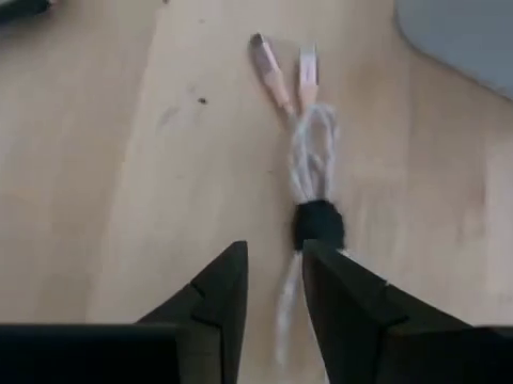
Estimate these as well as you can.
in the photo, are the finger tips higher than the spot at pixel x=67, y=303 Yes
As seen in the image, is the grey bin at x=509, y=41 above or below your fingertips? Above
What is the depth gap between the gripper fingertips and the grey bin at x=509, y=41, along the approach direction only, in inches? 2.9 in
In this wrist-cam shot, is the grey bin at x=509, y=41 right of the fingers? Yes
